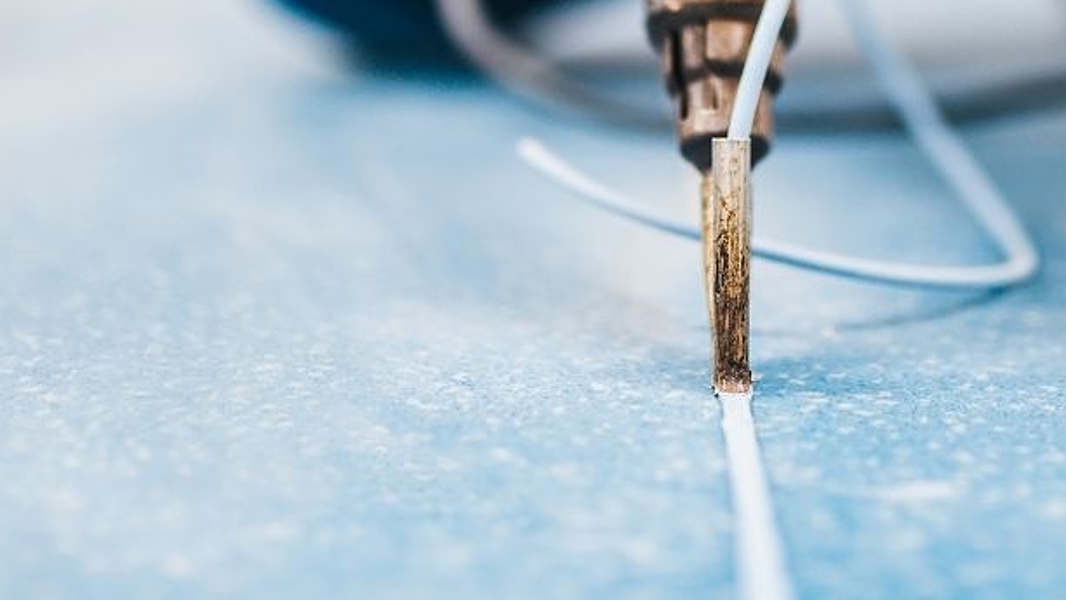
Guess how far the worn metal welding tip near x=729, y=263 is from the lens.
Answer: 35.8 centimetres.
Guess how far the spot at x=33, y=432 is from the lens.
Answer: 36.1 centimetres.
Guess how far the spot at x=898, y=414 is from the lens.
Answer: 36.6 centimetres.
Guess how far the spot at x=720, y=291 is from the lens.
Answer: 36.0 centimetres.
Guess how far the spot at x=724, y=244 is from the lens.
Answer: 35.7 centimetres.
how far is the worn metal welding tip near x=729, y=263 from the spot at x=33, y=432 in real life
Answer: 12.1 centimetres.
